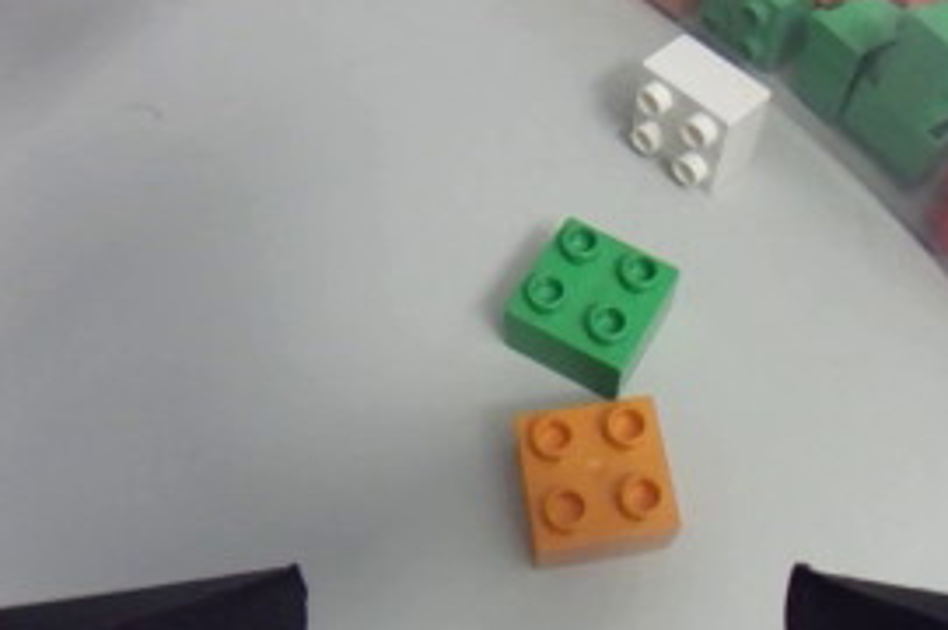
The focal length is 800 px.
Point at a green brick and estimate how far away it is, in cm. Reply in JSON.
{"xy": [582, 313], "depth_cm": 18.5}
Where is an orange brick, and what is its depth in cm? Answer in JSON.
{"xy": [592, 446], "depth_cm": 17.2}
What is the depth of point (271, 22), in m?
0.255
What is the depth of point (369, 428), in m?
0.193
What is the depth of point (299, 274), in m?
0.211
